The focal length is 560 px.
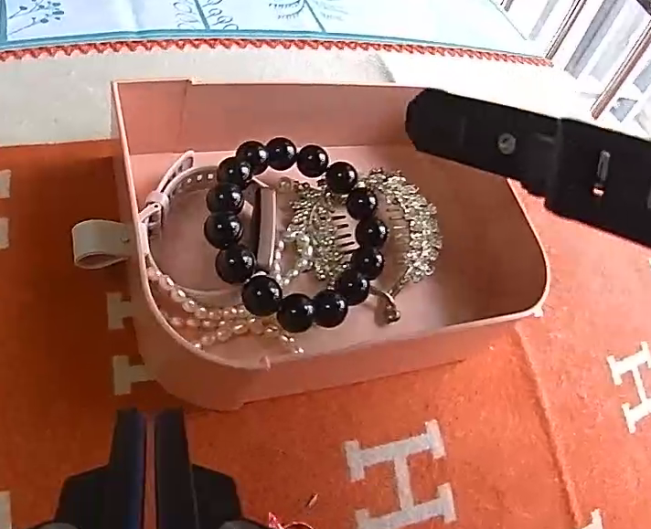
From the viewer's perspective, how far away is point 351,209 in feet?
0.831

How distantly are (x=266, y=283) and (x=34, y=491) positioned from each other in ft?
0.374

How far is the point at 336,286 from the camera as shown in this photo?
23.1cm

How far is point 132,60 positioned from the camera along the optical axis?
288 millimetres

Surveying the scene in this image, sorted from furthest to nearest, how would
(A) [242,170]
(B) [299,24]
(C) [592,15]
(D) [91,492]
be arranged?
(C) [592,15] > (B) [299,24] > (A) [242,170] > (D) [91,492]

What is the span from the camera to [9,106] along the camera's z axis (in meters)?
0.247

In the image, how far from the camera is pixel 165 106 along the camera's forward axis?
23.2cm

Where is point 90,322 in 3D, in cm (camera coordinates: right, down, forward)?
(-9.2, 2.3, 20.6)

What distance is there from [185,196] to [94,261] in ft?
0.178

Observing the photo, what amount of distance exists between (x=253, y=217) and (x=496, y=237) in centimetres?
12.0

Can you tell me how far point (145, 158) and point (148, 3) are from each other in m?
0.143

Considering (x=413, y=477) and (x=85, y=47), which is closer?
(x=413, y=477)

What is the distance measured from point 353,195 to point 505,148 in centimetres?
12.2

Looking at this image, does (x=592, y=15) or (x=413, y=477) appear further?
(x=592, y=15)

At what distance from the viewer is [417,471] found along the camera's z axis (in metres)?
0.220

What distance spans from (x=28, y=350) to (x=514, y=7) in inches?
33.74

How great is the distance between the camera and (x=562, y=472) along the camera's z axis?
0.798ft

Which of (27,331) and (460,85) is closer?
(27,331)

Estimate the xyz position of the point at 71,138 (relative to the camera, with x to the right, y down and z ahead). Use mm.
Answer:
(-121, -63, 249)

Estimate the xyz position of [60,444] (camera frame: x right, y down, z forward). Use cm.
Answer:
(-9.2, 6.6, 17.9)

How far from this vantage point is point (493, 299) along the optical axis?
0.872ft

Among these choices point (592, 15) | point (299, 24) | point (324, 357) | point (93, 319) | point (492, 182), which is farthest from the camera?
point (592, 15)

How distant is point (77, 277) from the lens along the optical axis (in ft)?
0.701
